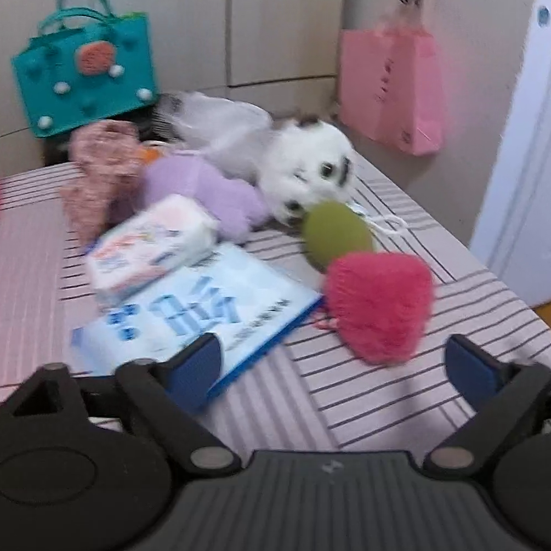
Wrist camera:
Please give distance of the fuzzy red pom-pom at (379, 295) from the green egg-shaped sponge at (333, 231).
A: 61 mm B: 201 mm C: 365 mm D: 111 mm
A
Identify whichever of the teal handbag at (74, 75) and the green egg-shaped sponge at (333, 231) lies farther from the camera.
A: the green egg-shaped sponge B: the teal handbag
B
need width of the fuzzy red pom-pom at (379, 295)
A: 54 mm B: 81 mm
A
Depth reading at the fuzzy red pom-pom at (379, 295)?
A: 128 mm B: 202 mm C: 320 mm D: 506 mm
B
